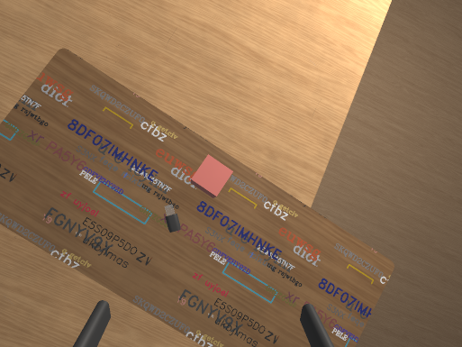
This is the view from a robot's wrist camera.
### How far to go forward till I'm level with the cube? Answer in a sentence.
The approach depth from the fingertips to the cube is about 8.9 in.

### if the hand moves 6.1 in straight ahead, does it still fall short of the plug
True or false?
true

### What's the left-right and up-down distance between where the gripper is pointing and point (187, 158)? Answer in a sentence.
Aligning the claw with point (187, 158) in the tool frame takes 1.3 in to the left and 0.6 in up.

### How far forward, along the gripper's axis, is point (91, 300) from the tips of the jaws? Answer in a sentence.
The approach-axis offset between the TCP and point (91, 300) is 7.0 in.

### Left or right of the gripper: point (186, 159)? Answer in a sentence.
Relative to the gripper, point (186, 159) is on the left.

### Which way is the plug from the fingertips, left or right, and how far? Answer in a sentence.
I need to move sideways to line up with the plug, and the move is 2.0 in to the left.

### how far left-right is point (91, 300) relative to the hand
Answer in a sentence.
The TCP must translate sideways to align with point (91, 300), by 6.5 in to the left.

